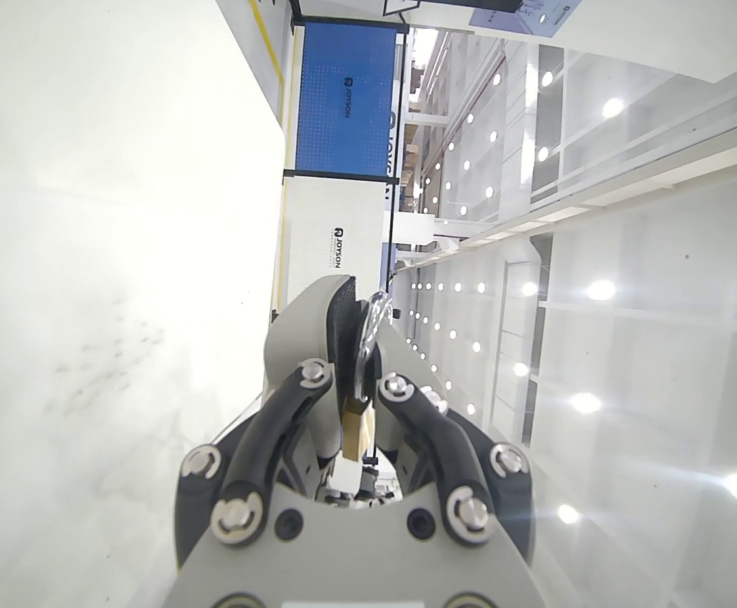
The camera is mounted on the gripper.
Estimate the depth separation of the spot at pixel column 682, row 514 relative to the spot at pixel column 588, row 2.
57.2 centimeters
Work out how much farther the spot at pixel column 611, row 150 lies from the camera than the spot at pixel column 53, row 307 does.
344.7 centimeters
Give me the range from the camera to the steel shackle @ column 374, row 317.
11.3 centimeters
Let me know whether the spot at pixel column 47, row 272 is farther from the camera than 30 centimeters.
nope
What's the z-distance of the spot at pixel column 53, row 241 from the camera?
16.5 centimeters
What depth would a depth sensor at the camera report for the spot at pixel column 450, row 466?
6.9 centimeters
How far is the spot at pixel column 611, row 150 located from the spot at pixel column 588, row 2?
177.0 centimeters
Could you work out the distance between the spot at pixel column 53, row 241 and the steel shackle @ column 374, row 317?
19.3 centimeters
